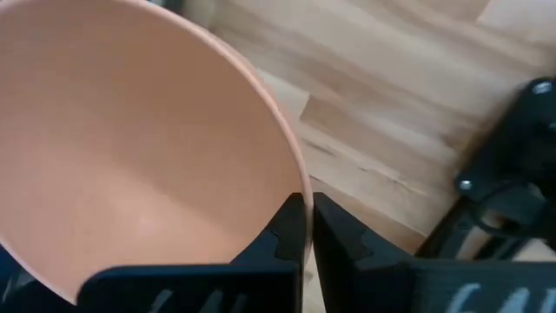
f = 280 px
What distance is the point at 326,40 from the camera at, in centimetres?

30.9 cm

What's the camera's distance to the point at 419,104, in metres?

0.302 m

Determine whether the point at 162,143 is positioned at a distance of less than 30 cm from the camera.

yes

